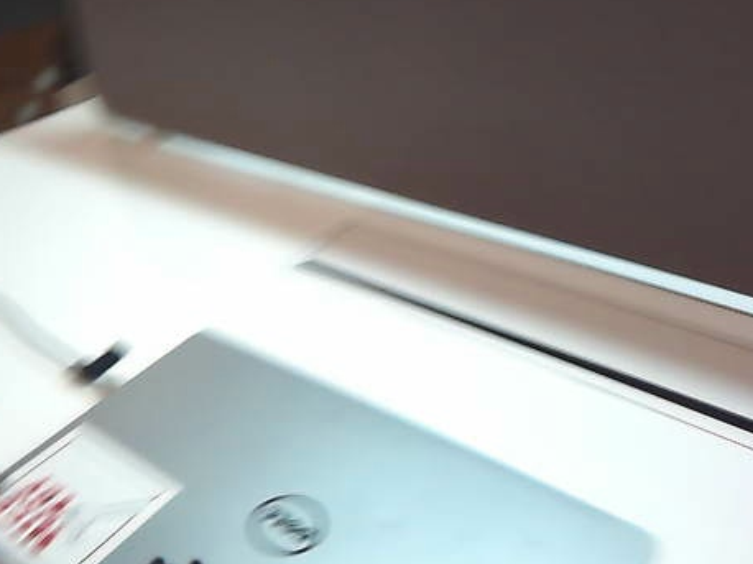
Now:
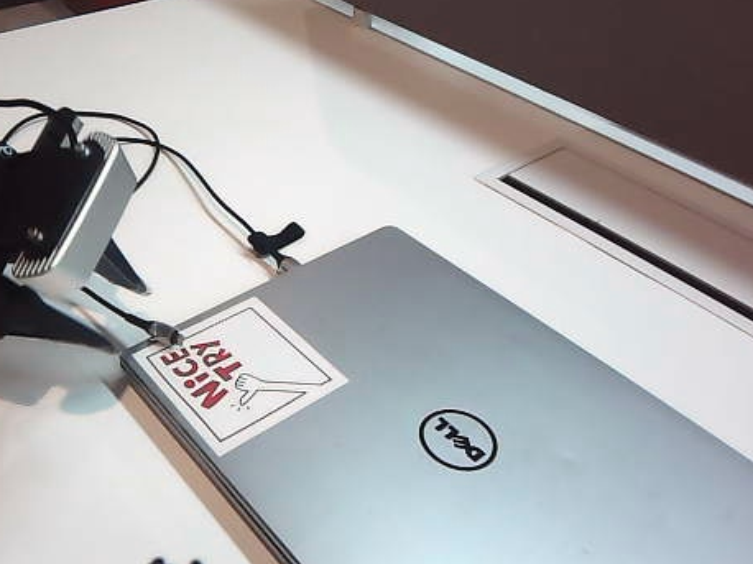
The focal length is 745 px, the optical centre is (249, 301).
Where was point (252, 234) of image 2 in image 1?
[73, 363]
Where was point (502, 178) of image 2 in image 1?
[304, 263]
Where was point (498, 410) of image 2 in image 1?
[321, 486]
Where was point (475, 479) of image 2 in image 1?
[309, 559]
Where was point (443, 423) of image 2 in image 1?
[273, 511]
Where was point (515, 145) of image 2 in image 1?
[312, 230]
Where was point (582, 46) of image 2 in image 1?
[349, 137]
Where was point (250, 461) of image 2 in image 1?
out of view
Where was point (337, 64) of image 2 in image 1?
[143, 184]
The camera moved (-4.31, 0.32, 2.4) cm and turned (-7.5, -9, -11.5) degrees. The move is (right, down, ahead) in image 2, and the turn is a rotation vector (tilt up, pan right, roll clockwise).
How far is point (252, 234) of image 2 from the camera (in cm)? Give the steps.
Match in image 1: (73, 363)
Lens distortion: small
With the camera's turn undone = (73, 363) rotated by (7.5, 9, 11.5) degrees = (194, 242)
Shift in x = 194 − 252 = -58 px
Pixels from centre = 194 − 249 = -55 px
Depth = (focal length × move right − pixels from centre × move ahead) / shift = (745 × (-4.31) − (-55) × 2.4) / (-58) = (-3210.95 − (-132)) / (-58) = -3078.95 / (-58) = 53.1 cm
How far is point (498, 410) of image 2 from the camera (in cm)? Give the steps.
Match in image 1: (321, 486)
Lens distortion: small
With the camera's turn undone = (321, 486) rotated by (7.5, 9, 11.5) degrees = (409, 411)
Shift in x = 409 − 498 = -89 px
Pixels from centre = 409 − 249 = 160 px
Depth = (focal length × move right − pixels from centre × move ahead) / shift = (745 × (-4.31) − 160 × 2.4) / (-89) = (-3210.95 − 384) / (-89) = -3594.95 / (-89) = 40.4 cm
